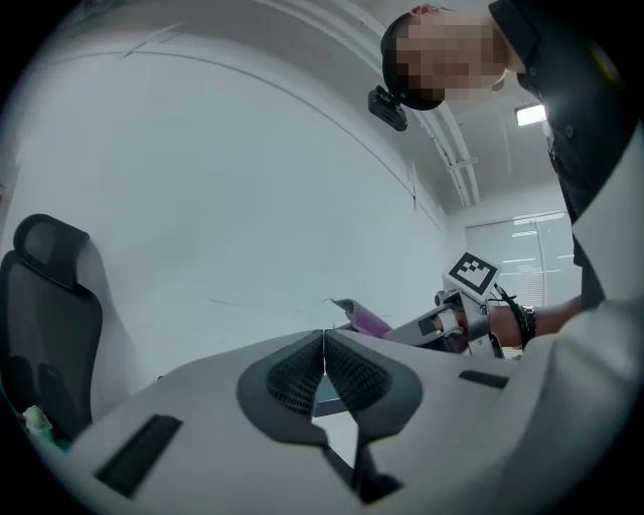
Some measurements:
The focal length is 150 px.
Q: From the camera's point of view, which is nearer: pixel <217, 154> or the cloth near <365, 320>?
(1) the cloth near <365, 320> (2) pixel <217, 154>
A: (1)
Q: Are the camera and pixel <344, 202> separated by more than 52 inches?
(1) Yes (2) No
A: (2)
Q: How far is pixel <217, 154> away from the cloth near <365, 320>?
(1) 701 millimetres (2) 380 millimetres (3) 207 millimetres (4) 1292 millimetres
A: (1)
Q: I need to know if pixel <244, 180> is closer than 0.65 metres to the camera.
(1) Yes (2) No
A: (1)
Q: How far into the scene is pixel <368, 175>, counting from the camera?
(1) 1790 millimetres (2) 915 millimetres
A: (2)
